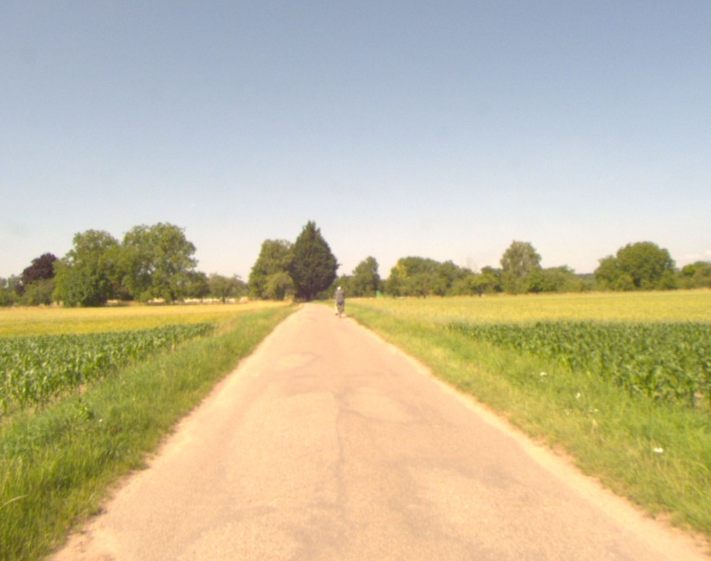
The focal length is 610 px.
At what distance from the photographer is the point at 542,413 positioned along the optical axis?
7378 mm

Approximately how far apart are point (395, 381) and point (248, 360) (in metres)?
4.91

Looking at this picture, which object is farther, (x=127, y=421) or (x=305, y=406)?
(x=305, y=406)

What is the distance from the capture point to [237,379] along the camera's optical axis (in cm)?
1142

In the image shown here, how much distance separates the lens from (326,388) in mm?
9866

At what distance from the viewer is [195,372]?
417 inches

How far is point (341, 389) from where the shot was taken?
32.3 ft

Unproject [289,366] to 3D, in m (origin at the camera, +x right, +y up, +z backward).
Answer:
(-1.49, -1.86, -13.15)

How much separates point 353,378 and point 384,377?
23.8 inches

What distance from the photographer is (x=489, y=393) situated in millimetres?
8750

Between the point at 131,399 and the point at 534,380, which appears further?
the point at 534,380

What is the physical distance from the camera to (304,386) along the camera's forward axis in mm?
10222

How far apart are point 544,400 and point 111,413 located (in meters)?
5.61

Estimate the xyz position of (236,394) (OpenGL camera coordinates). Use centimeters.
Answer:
(-192, -182, -957)

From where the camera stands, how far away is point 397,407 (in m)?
8.39

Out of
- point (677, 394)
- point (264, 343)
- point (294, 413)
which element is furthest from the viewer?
point (264, 343)

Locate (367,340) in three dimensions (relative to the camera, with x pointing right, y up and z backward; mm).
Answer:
(314, -1914, -19358)

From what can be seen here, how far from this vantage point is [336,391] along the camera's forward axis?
9.61 metres

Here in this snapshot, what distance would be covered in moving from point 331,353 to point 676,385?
7998 millimetres

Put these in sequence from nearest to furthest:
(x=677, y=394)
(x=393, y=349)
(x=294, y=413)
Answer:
(x=294, y=413), (x=677, y=394), (x=393, y=349)

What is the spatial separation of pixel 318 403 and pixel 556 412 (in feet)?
10.4

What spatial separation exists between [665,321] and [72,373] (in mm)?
25308

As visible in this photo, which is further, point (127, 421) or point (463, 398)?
point (463, 398)
